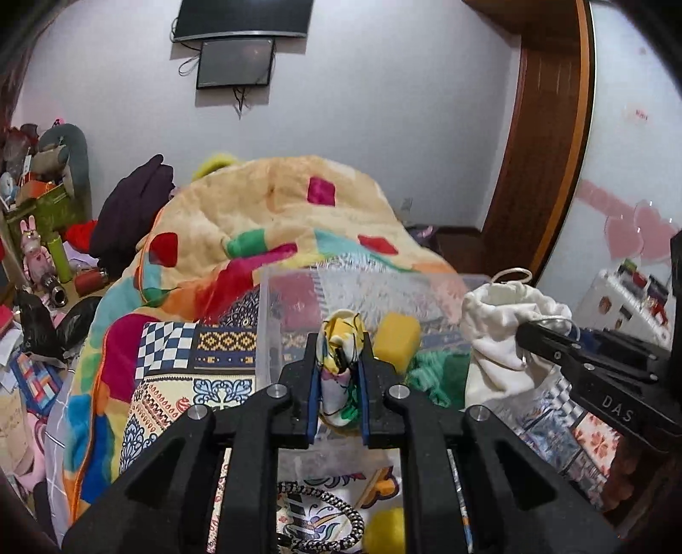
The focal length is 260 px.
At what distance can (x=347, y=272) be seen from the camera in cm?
34.7

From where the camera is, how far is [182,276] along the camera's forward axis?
50.4 cm

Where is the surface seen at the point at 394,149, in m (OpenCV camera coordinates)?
(0.346, -0.831, 1.565)

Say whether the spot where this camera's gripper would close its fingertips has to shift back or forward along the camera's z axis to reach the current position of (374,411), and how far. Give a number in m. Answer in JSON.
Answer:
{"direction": "back", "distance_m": 0.058}

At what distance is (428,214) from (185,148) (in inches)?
70.05

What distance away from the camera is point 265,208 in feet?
2.105

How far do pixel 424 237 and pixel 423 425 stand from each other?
4.934ft

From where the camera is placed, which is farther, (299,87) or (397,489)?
(299,87)

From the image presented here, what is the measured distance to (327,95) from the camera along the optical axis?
123.7 centimetres

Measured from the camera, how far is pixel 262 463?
0.047 m

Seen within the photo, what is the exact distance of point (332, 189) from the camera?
2.423ft

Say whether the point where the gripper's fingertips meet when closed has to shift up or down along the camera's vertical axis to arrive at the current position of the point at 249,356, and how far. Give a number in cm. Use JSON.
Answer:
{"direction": "down", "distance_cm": 3.9}

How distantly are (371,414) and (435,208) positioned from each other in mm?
2108

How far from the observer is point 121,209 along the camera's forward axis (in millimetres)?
534

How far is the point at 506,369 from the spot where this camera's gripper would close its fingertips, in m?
0.116

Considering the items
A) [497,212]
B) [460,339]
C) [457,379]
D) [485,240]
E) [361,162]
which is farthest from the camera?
[485,240]

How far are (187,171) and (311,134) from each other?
747 mm

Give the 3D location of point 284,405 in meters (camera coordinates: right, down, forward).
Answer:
(-0.018, 0.040, 0.072)

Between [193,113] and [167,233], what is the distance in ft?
3.293

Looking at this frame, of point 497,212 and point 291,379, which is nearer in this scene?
point 291,379

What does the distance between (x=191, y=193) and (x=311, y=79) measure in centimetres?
102.9

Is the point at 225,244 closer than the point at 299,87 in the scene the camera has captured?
Yes

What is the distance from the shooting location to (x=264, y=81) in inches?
40.47

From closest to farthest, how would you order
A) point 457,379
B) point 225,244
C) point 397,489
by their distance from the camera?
point 397,489 → point 457,379 → point 225,244

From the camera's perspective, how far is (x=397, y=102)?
1373 mm

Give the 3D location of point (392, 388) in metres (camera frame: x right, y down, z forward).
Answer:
(0.016, 0.036, 0.078)

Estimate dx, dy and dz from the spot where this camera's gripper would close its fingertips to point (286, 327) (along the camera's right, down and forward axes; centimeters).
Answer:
(-5.7, 1.8, 13.0)
